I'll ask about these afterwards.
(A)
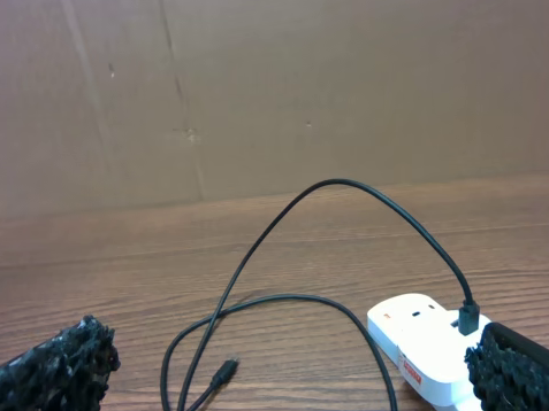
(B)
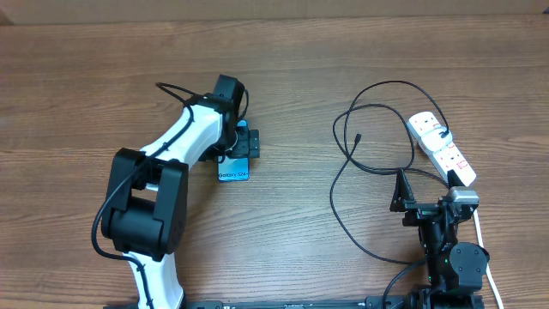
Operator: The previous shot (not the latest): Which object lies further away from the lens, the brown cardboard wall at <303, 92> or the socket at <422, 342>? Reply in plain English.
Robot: Comparing the brown cardboard wall at <303, 92> with the socket at <422, 342>, the object at greater depth is the brown cardboard wall.
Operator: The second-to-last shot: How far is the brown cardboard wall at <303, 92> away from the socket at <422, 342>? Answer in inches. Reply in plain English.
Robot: The Euclidean distance from the brown cardboard wall at <303, 92> to the socket at <422, 342> measures 16.8 inches.
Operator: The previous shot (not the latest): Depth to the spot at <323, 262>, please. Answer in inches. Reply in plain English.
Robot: The spot at <323, 262> is at a depth of 17.5 inches.
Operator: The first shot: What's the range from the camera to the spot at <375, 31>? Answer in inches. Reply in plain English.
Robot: The depth of the spot at <375, 31> is 20.9 inches.
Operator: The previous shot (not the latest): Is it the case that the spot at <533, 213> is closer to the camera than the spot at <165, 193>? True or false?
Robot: True.
